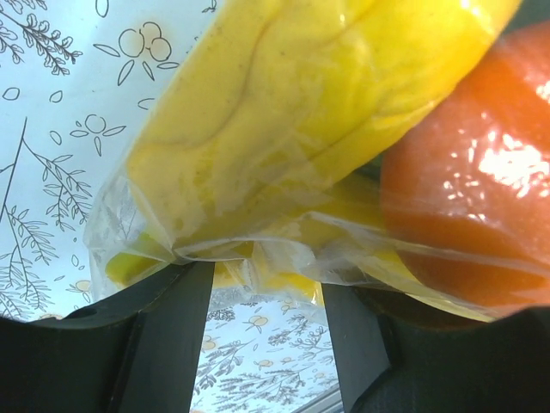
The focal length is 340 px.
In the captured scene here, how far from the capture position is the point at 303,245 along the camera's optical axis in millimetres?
118

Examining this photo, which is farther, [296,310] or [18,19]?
[296,310]

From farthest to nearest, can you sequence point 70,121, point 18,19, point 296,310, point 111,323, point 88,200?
1. point 296,310
2. point 88,200
3. point 70,121
4. point 18,19
5. point 111,323

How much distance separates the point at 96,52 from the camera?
120 mm

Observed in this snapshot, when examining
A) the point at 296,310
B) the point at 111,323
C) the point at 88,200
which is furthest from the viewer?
the point at 296,310

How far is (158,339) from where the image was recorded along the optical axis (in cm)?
7.8

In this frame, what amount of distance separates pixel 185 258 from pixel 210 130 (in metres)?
0.05

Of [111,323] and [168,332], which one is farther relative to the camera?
[168,332]

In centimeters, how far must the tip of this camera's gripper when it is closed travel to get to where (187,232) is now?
3.9

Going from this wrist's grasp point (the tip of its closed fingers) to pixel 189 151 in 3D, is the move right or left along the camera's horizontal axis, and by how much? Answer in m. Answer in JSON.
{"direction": "left", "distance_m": 0.027}

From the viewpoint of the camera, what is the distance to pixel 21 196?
0.15 metres

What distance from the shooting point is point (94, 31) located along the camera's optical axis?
116 millimetres

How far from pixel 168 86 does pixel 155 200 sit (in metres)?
0.04

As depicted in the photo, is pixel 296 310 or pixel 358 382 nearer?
pixel 358 382

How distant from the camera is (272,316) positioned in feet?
0.81

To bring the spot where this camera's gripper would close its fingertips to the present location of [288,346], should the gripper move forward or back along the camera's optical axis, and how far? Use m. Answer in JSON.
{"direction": "forward", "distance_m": 0.131}

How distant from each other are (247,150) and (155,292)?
5.6cm

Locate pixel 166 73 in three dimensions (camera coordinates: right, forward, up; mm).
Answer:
(-39, 128, 52)

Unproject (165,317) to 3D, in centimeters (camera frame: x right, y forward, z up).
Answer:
(-2.5, 8.2, -2.7)

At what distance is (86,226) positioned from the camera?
16.9cm

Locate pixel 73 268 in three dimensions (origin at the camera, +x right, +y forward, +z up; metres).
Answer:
(-0.109, 0.187, -0.033)

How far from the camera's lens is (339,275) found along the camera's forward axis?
111mm

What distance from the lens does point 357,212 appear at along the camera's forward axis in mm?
113

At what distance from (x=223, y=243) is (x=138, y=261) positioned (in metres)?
0.04

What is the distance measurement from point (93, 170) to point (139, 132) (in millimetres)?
31

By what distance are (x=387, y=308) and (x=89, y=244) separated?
0.514 ft

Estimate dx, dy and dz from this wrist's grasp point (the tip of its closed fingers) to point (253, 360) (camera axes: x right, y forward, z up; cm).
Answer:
(-1.2, 13.8, -11.1)
